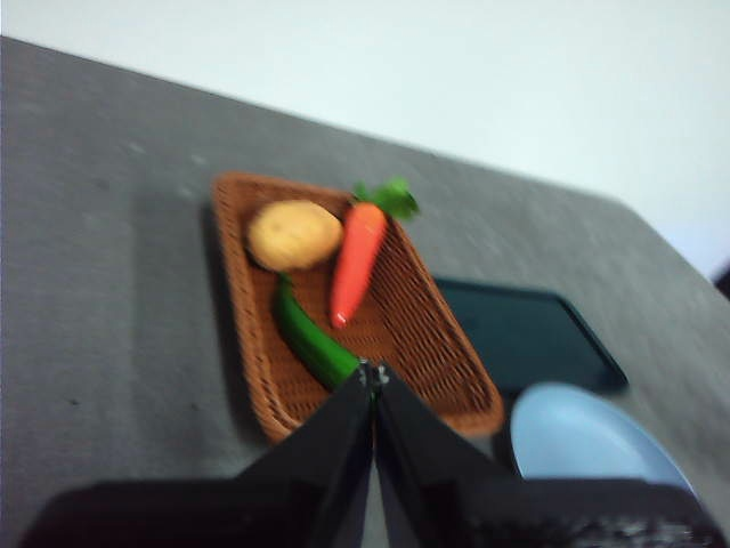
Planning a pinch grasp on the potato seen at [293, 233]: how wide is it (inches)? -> 2.5
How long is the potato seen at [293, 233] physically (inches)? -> 3.6
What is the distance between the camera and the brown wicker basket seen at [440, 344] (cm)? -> 44.3
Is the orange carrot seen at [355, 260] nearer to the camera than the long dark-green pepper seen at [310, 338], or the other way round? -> long dark-green pepper
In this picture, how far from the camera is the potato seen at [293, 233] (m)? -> 0.456
